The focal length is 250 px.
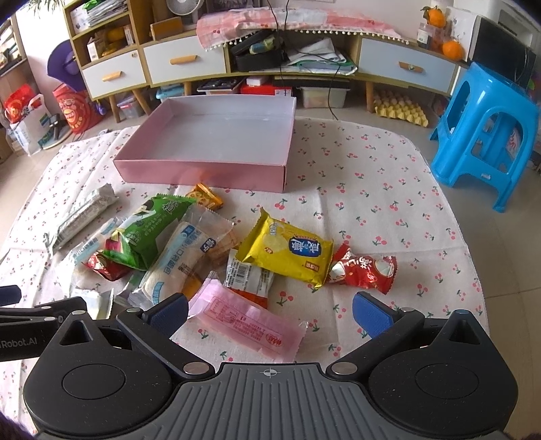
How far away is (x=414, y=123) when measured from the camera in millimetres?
1012

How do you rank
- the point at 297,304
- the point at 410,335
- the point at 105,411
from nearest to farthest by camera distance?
the point at 105,411 < the point at 410,335 < the point at 297,304

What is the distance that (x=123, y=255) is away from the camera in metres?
0.210

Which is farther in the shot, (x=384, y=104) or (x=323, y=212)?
(x=384, y=104)

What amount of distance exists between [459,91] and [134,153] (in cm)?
112.1

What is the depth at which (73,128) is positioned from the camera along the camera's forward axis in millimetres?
1098

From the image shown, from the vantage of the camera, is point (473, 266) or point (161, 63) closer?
point (473, 266)

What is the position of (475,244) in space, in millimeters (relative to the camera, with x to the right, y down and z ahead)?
(679, 39, 634)

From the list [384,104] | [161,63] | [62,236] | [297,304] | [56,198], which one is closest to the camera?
[297,304]

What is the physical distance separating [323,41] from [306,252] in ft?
3.324

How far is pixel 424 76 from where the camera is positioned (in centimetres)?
80.2

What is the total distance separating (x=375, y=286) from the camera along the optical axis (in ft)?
0.701

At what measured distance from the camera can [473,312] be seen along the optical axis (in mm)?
210

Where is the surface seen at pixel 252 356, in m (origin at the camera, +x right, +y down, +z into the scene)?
(-0.017, 0.111, 0.209)

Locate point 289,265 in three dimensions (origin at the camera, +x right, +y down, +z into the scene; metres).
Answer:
(0.017, 0.030, 0.236)

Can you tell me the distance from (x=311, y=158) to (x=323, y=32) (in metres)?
0.790

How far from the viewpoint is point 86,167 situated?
0.381m

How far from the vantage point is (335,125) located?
416mm

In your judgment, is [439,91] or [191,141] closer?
[191,141]

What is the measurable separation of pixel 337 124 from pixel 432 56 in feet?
2.773

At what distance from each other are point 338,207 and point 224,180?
150 millimetres

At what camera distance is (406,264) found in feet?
0.842

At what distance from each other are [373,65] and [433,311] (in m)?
1.019
